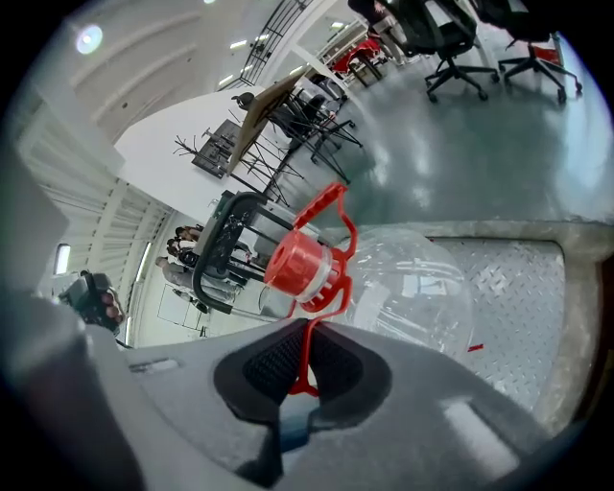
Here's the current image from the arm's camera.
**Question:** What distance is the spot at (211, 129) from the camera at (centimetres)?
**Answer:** About 209 centimetres.

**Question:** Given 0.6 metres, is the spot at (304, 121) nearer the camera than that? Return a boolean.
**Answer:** False

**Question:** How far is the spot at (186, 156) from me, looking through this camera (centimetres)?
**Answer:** The camera is 202 centimetres from the spot at (186, 156).

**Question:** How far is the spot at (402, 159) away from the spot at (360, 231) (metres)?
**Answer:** Estimated: 0.48 metres.

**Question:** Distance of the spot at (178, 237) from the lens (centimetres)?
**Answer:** 219 centimetres from the camera.

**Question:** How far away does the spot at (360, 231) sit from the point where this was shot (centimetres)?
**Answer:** It's roughly 73 centimetres from the lens.

